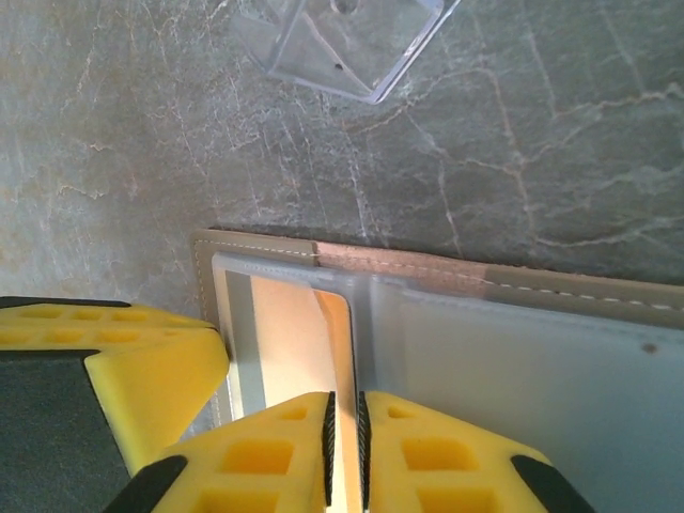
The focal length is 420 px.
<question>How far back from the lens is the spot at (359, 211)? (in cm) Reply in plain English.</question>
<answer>The spot at (359, 211) has a depth from the camera of 9.4 cm.</answer>
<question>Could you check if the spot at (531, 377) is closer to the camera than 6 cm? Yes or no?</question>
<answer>No.</answer>
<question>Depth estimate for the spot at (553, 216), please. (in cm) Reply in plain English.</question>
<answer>From the viewpoint of this photo, the spot at (553, 216) is 6.8 cm away.</answer>
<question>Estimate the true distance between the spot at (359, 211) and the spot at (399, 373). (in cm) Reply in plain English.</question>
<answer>The vector from the spot at (359, 211) to the spot at (399, 373) has a length of 3.8 cm.</answer>
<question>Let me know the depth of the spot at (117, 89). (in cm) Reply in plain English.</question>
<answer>The spot at (117, 89) sits 15.4 cm from the camera.</answer>
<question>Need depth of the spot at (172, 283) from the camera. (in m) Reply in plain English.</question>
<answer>The distance between the lens and the spot at (172, 283) is 0.165 m.</answer>
